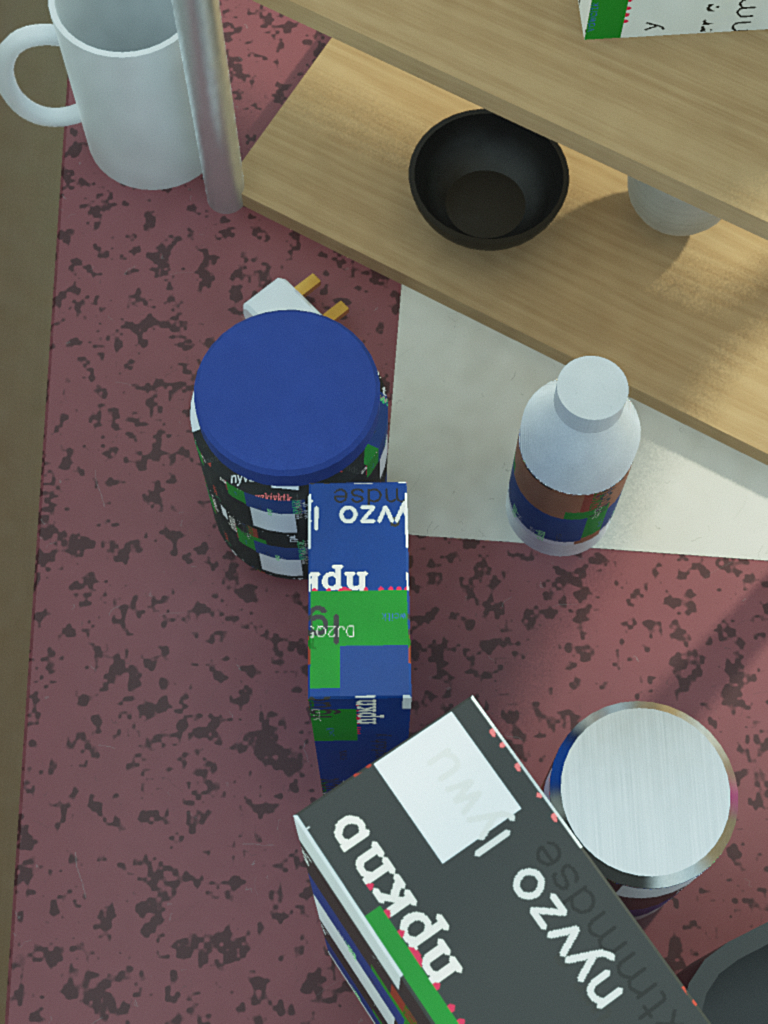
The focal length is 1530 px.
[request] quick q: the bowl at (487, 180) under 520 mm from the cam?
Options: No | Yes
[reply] No
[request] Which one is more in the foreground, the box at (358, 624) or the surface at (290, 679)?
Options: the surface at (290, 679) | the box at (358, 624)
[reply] the box at (358, 624)
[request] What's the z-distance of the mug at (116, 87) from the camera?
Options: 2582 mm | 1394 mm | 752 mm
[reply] 752 mm
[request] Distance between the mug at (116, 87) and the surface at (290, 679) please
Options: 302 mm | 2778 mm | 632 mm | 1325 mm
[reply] 302 mm
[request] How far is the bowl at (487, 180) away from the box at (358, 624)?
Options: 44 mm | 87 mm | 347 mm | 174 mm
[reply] 347 mm
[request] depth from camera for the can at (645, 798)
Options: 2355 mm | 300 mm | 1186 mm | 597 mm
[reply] 597 mm
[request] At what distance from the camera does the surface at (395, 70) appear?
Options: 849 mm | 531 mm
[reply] 849 mm
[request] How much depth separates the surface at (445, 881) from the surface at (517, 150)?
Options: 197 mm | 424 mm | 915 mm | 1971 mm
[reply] 424 mm
